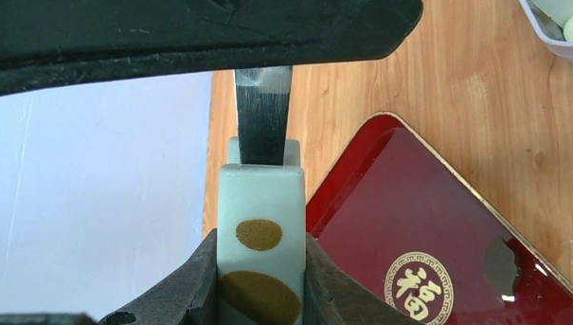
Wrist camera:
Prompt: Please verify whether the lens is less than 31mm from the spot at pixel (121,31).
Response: no

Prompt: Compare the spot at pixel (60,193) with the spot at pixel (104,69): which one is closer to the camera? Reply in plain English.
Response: The spot at pixel (104,69), by the look of it.

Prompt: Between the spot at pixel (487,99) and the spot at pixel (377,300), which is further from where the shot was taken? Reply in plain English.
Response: The spot at pixel (487,99), it's more distant.

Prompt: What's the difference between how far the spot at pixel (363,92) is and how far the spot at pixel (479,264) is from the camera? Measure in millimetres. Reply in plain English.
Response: Depth difference is 115mm.

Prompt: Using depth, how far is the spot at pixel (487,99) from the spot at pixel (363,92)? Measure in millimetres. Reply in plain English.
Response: About 115mm apart.

